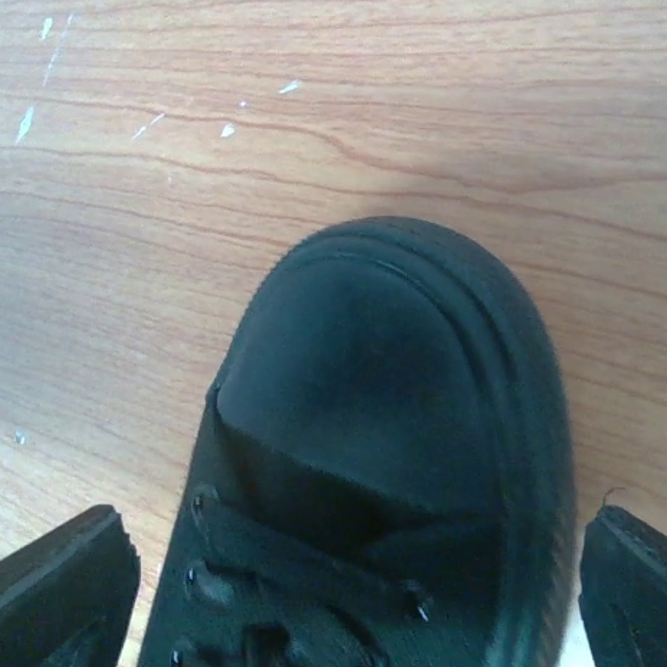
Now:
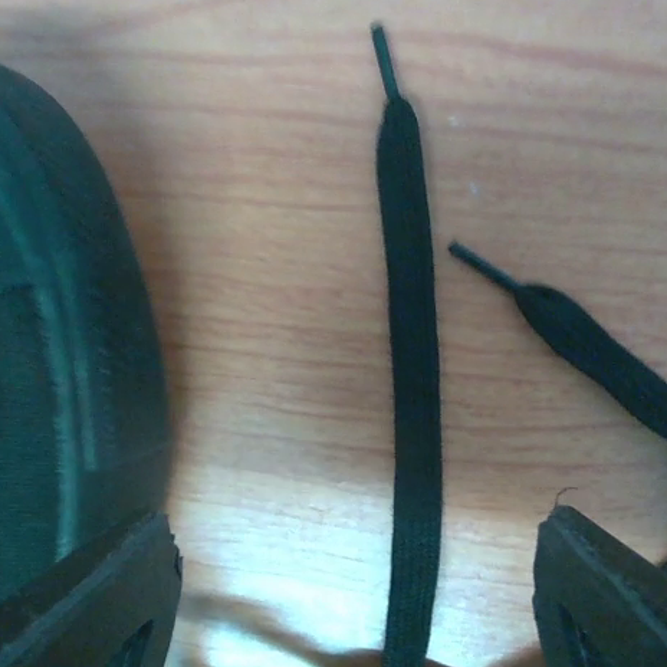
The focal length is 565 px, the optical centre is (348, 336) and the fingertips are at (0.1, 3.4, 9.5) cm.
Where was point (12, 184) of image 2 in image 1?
[508, 416]
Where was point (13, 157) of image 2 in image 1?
[518, 386]
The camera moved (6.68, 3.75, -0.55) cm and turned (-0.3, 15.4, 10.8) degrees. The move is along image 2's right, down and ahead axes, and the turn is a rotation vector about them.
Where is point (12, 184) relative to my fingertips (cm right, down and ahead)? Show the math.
In image 1: (508, 416)
Lens distortion: small
Corrected for the turn = (508, 416) rotated by (0.3, -15.4, -10.8) degrees = (364, 394)
Disparity in x = 364 - 12 = 352 px
Pixels from centre = 364 - 348 = 16 px
Depth = (focal length * move right - pixels from centre * move ahead) / disparity = (565 * 6.68 - 16 * (-0.55)) / 352 = (3774.2 - (-8.8)) / 352 = 3783 / 352 = 10.7 cm
Right of the camera = (x - centre x) * depth / focal length = (12 - 348) * 10.7 / 565 = -6.4 cm
Down from the camera = (y - centre y) * depth / focal length = (184 - 336) * 10.7 / 565 = -2.9 cm
Offset = (right, down, depth) - fingertips = (-6.4, -2.9, 10.7) - (0.1, 3.4, 9.5) = (-6.5, -6.3, 1.2) cm
Between the fingers? no
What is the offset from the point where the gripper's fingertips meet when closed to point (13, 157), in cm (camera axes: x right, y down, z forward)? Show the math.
In image 1: (518, 386)
Lens distortion: small
Corrected for the turn = (518, 386) rotated by (0.3, -15.4, -10.8) degrees = (368, 364)
Disparity in x = 368 - 13 = 355 px
Pixels from centre = 368 - 348 = 20 px
Depth = (focal length * move right - pixels from centre * move ahead) / disparity = (565 * 6.68 - 20 * (-0.55)) / 355 = (3774.2 - (-11)) / 355 = 3785.2 / 355 = 10.7 cm
Right of the camera = (x - centre x) * depth / focal length = (13 - 348) * 10.7 / 565 = -6.3 cm
Down from the camera = (y - centre y) * depth / focal length = (157 - 336) * 10.7 / 565 = -3.4 cm
Offset = (right, down, depth) - fingertips = (-6.3, -3.4, 10.7) - (0.1, 3.4, 9.5) = (-6.4, -6.8, 1.2) cm
Between the fingers? no
